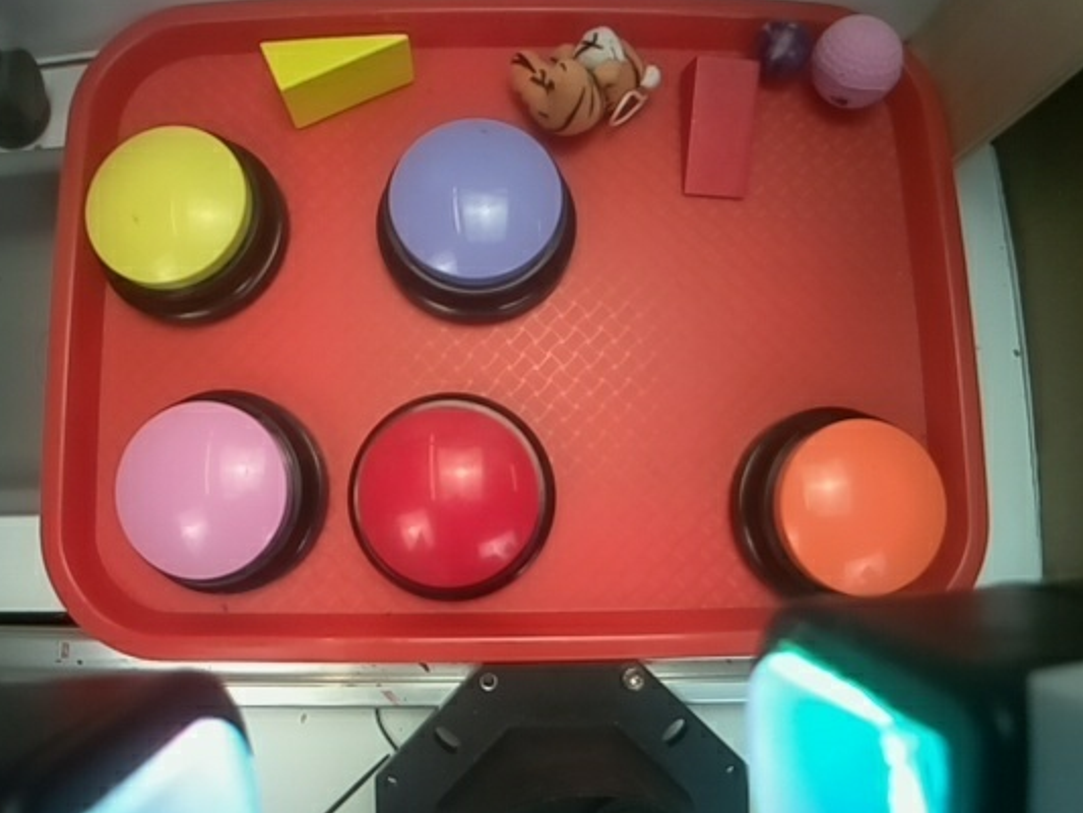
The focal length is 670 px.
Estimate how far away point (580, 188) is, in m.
0.304
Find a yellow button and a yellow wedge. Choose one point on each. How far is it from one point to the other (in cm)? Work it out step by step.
Yellow button: at (179, 218), depth ≈ 27.1 cm
Yellow wedge: at (338, 74), depth ≈ 28.4 cm
Difference in the image plane ≈ 9.2 cm
Depth difference = 28.4 - 27.1 = 1.3 cm
Distance = √(difference in the image plane² + depth difference²) = √(9.2² + 1.3²) = 9.3 cm
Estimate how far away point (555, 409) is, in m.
0.295
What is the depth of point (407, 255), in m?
0.272
